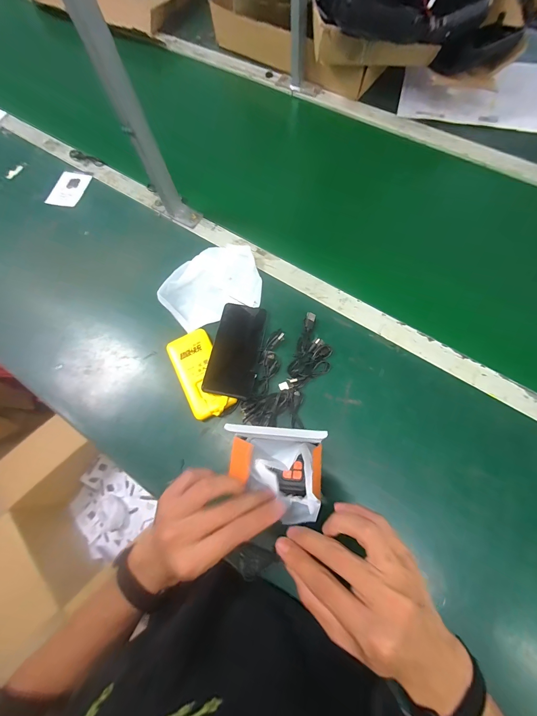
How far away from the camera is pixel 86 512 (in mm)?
1015

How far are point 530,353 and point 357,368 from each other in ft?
2.001

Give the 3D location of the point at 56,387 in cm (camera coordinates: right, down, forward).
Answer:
(-34.2, 4.8, 48.1)

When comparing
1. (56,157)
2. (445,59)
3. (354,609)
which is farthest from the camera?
(56,157)

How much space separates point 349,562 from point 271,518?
0.074 m

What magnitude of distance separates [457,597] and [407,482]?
0.428 ft

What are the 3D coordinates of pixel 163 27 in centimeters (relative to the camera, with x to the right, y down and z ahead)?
(-26.5, -83.2, 75.1)

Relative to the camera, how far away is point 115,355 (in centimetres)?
49.4

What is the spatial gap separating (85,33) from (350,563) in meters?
0.597

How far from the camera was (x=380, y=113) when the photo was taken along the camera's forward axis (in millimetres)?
615

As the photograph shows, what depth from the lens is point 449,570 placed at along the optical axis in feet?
1.195

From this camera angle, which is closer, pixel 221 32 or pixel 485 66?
pixel 485 66

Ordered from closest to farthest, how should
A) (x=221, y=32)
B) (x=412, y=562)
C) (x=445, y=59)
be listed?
1. (x=412, y=562)
2. (x=445, y=59)
3. (x=221, y=32)

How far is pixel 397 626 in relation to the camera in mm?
208

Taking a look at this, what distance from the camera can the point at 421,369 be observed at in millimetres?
445

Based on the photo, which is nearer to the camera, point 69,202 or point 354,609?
point 354,609

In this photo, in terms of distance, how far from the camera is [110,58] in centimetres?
36.8

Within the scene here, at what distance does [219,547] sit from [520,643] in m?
0.371

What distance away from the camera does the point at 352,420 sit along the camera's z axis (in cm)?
44.2

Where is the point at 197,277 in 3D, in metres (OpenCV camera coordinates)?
(-0.119, -0.135, 0.501)

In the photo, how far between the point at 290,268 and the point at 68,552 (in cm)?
117.0

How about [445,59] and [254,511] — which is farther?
[445,59]

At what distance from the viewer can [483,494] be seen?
38.7 centimetres
